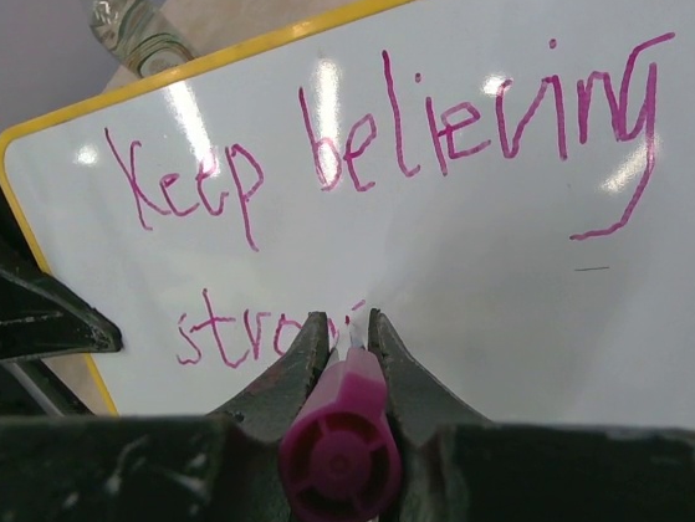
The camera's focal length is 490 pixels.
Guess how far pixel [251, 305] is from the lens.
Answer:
23.5 centimetres
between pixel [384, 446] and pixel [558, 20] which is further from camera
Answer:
pixel [558, 20]
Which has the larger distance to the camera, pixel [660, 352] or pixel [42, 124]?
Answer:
pixel [42, 124]
